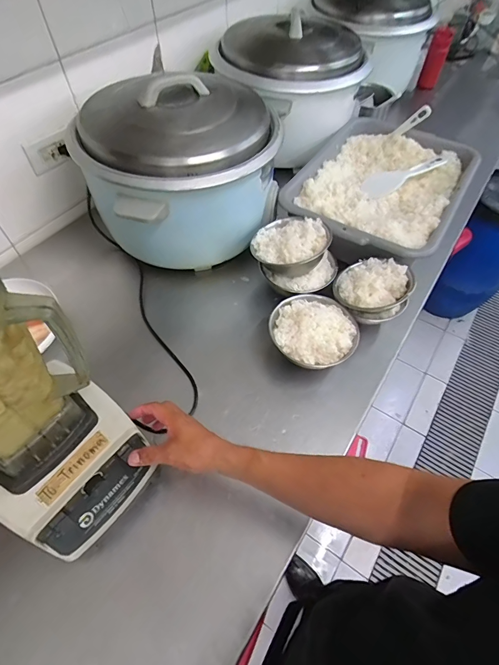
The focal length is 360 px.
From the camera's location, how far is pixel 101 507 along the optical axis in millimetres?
495

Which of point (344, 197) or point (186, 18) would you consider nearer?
point (344, 197)

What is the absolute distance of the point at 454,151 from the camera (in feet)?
3.193

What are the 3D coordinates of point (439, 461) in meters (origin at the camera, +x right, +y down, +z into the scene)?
(0.796, 0.538, 1.510)

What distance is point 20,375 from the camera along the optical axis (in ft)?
1.154

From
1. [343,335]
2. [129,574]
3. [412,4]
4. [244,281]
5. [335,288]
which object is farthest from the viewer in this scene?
[412,4]

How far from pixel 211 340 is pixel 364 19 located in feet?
4.402

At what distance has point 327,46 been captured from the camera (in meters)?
1.007

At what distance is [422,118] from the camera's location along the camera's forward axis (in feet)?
3.259

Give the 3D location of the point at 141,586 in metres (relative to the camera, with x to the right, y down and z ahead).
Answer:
(-0.156, 0.368, 0.523)

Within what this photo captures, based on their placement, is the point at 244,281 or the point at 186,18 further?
the point at 186,18

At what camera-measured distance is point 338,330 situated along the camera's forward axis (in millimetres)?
697

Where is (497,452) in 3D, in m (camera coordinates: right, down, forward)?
(1.037, 0.502, 1.514)

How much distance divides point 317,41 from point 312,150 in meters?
0.292

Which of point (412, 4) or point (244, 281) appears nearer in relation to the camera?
point (244, 281)

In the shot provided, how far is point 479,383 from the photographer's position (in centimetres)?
164.5

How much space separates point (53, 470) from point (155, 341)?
0.355 metres

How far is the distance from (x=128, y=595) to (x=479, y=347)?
1753mm

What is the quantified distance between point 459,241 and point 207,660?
1.401 metres

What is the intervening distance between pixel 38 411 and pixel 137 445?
6.33 inches

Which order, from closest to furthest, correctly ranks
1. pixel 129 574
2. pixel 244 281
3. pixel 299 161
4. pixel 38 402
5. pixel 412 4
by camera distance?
pixel 38 402 < pixel 129 574 < pixel 244 281 < pixel 299 161 < pixel 412 4

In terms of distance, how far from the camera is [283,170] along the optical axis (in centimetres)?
113.4

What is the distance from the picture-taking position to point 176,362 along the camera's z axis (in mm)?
738
